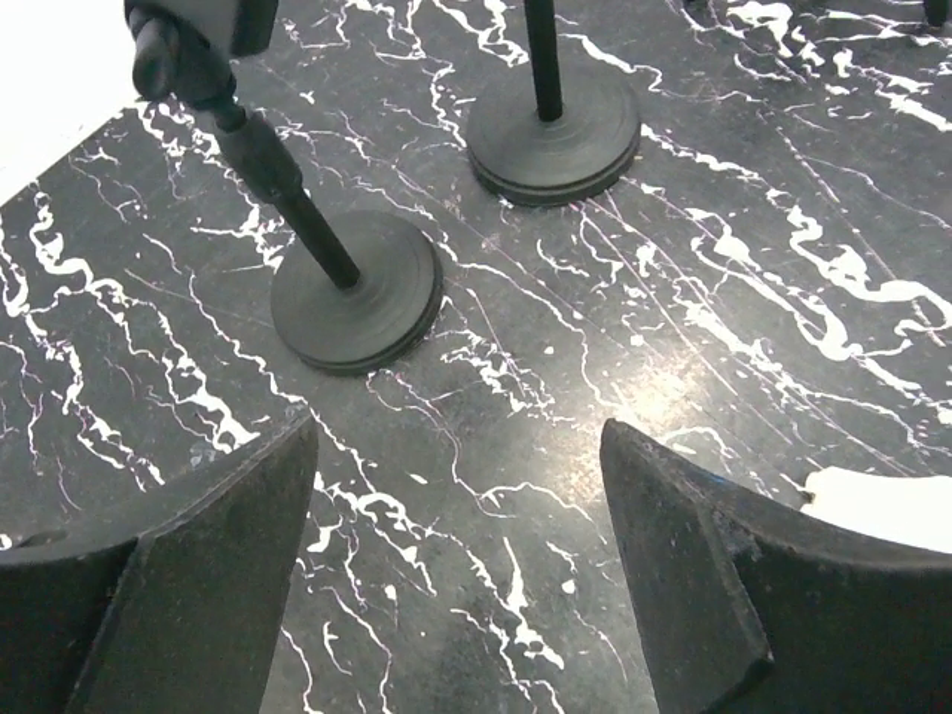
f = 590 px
What's the camera's distance to the pole located at 546,51? (in inches) Use a full sentence.
The depth of the pole located at 546,51 is 12.7 in.
How far to the left or right of where the gripper is pointing is the pole located at 546,51? (in inches) Use a full sentence.
To line the gripper up with the pole located at 546,51, it needs to move 1.8 in to the right.
how far in front of the tool tip is the round-based stand located at 351,330, along the approach
(in inches) Use a full sentence.
The forward offset of the round-based stand located at 351,330 from the gripper's fingertips along the gripper's pointing direction is 6.0 in.
Please report the left/right offset of the round-based stand located at 351,330 from the gripper. (in inches) Use a full sentence.
The lateral offset of the round-based stand located at 351,330 from the gripper fingertips is 2.6 in to the left.
